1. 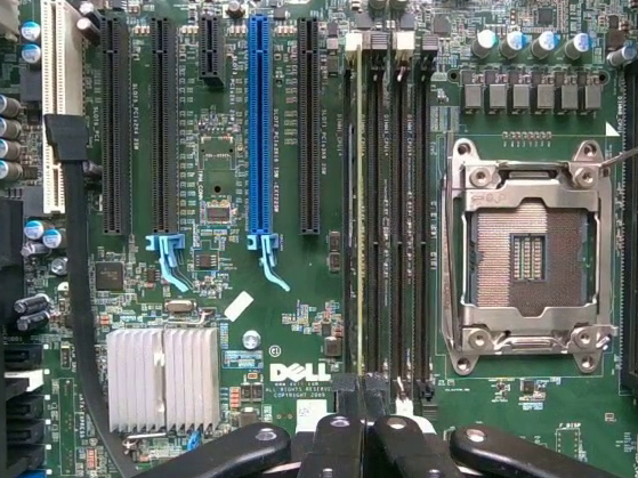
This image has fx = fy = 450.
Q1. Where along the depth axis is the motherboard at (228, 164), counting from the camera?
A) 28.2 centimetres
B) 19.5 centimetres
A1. B) 19.5 centimetres

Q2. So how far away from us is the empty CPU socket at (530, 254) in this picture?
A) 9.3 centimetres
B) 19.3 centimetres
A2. B) 19.3 centimetres

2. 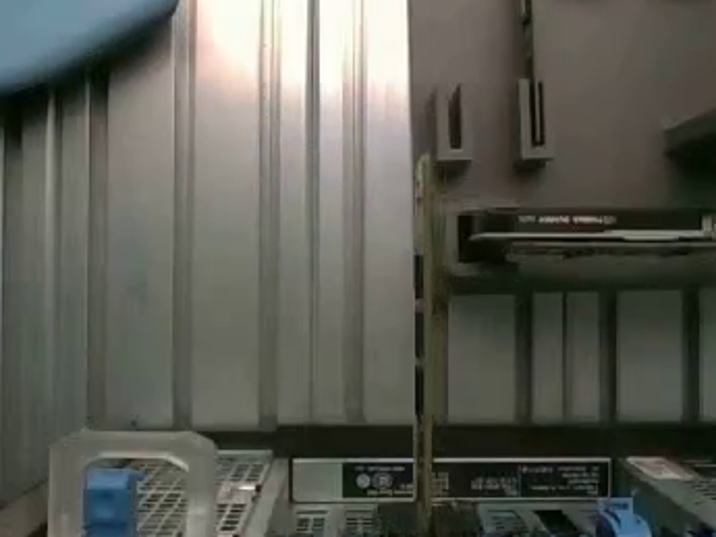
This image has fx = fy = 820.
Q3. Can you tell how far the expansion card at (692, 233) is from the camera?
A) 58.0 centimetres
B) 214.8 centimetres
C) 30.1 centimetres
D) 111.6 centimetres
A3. C) 30.1 centimetres

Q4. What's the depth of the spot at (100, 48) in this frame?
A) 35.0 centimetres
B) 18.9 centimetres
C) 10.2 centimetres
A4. A) 35.0 centimetres

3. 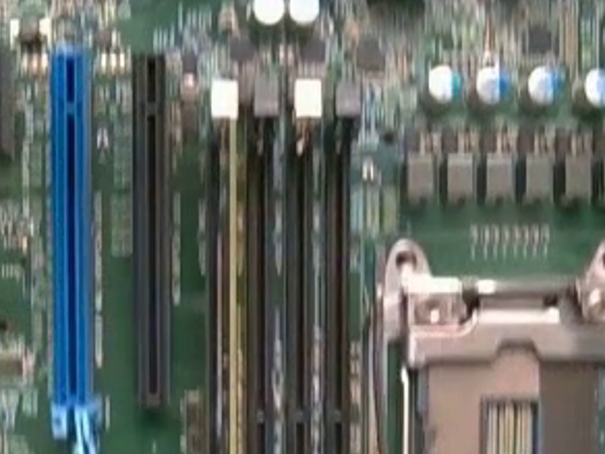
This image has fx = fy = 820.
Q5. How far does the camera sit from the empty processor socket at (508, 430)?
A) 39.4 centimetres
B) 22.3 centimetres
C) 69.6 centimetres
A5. B) 22.3 centimetres

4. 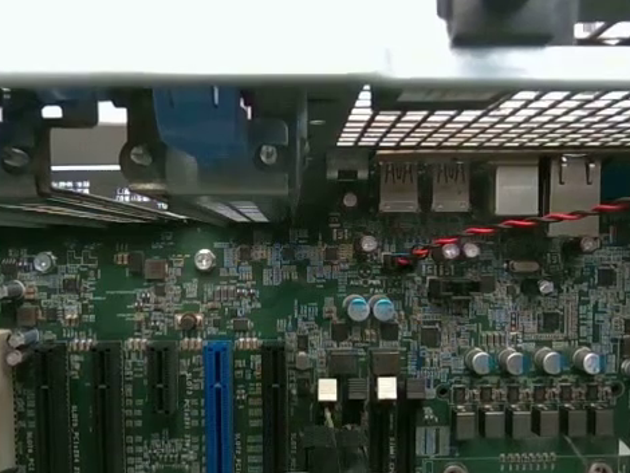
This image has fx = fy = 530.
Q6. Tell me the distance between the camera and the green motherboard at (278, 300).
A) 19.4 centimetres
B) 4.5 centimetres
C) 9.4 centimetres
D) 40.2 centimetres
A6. A) 19.4 centimetres

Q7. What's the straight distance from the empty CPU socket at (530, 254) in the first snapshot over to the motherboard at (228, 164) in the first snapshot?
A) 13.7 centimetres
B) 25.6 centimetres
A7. A) 13.7 centimetres

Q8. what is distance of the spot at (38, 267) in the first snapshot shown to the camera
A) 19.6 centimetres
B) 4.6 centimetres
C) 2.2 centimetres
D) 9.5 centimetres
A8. A) 19.6 centimetres

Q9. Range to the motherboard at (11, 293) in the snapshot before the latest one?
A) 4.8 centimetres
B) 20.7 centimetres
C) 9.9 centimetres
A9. B) 20.7 centimetres

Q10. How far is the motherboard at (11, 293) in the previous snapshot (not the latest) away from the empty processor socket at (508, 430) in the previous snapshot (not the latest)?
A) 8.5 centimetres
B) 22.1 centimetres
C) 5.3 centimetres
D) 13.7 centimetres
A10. D) 13.7 centimetres

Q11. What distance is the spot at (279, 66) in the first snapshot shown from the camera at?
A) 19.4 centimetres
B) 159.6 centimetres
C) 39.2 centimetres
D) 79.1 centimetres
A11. A) 19.4 centimetres

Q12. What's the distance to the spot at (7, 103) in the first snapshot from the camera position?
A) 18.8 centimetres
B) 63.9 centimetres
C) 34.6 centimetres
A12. A) 18.8 centimetres

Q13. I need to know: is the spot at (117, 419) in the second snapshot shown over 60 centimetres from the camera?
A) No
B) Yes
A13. A) No

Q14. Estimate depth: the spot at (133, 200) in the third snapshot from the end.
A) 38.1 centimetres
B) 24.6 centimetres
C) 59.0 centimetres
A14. A) 38.1 centimetres

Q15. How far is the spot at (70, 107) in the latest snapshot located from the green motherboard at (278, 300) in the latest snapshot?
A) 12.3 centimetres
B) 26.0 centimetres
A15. A) 12.3 centimetres

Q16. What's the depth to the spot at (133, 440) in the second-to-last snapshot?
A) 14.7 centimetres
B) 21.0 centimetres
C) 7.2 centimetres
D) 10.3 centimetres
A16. B) 21.0 centimetres

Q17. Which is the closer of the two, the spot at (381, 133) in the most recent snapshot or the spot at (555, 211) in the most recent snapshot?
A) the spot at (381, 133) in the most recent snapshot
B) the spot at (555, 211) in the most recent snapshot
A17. A) the spot at (381, 133) in the most recent snapshot

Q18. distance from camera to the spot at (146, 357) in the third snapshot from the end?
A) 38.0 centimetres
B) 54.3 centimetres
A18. A) 38.0 centimetres

